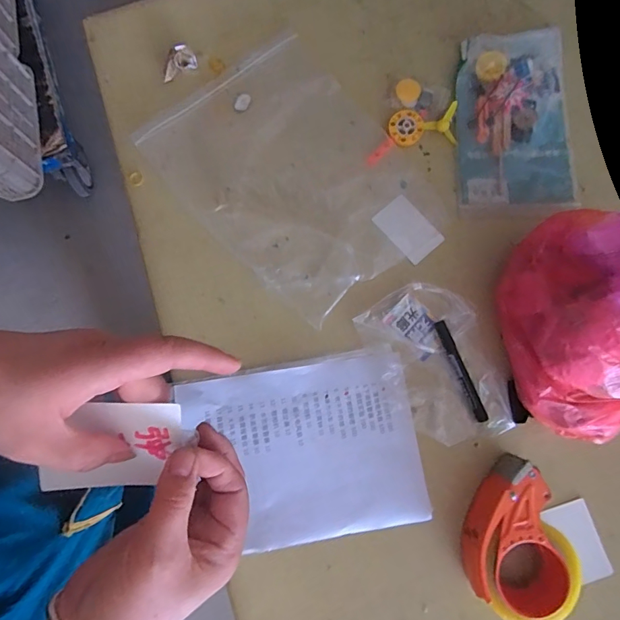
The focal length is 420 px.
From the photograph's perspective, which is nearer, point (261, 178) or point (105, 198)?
point (261, 178)

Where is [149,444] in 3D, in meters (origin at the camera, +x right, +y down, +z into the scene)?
(-0.104, 0.087, 0.274)

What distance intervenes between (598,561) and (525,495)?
0.510 feet

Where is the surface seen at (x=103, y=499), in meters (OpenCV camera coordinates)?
(-0.221, 0.202, 0.454)

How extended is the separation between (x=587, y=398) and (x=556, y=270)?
149mm

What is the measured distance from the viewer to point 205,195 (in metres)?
0.596

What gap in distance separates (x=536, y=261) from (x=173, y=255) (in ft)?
1.528

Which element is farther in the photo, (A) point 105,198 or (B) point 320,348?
(A) point 105,198

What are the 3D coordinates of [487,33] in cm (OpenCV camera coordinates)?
(27.4, -42.7, 65.5)

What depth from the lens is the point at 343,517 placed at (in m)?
0.523

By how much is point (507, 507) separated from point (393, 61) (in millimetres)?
630

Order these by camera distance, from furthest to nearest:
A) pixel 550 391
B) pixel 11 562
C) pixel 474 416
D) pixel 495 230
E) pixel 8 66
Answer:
pixel 8 66, pixel 495 230, pixel 474 416, pixel 550 391, pixel 11 562

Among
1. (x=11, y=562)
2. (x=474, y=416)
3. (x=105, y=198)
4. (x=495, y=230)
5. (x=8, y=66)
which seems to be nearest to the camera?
(x=11, y=562)

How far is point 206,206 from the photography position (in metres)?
0.592

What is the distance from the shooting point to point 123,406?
265mm

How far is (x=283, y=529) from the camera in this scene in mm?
517

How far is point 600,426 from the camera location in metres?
0.489

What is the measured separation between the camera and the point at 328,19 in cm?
65.4

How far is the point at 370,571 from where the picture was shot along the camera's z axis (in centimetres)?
52.1

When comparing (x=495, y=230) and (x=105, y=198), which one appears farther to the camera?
(x=105, y=198)

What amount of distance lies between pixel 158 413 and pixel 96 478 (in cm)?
6.3

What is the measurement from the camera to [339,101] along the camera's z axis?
630mm

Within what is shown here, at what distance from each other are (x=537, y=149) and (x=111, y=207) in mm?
1375
